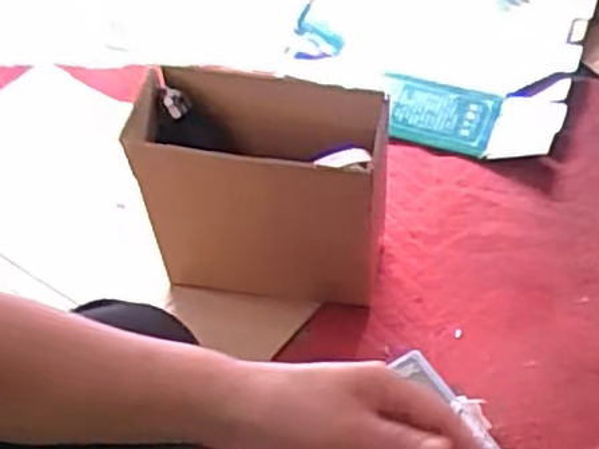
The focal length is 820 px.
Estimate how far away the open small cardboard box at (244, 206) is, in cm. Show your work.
Edges: (253, 73), (253, 360)
Actual span ≈ 34.8 cm
Span in the image = 360 − 73 = 287 px
Distance from the camera = focal length × actual span ÷ span in the image = 820 × 34.8 ÷ 287 = 99.4 cm
